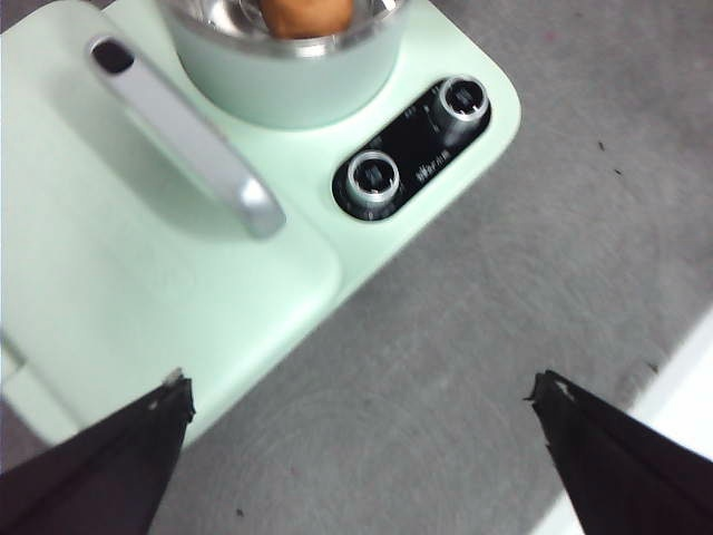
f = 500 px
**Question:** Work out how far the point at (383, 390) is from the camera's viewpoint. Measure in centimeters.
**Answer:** Approx. 36.9 centimeters.

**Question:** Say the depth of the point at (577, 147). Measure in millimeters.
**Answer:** Approx. 430 millimeters.

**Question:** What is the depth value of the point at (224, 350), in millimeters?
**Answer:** Approx. 281 millimeters.

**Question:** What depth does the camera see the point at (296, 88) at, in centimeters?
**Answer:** Approx. 29.4 centimeters.

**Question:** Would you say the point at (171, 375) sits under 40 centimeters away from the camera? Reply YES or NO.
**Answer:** YES.

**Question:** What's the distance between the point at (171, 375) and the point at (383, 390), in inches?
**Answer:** Approx. 6.1 inches.

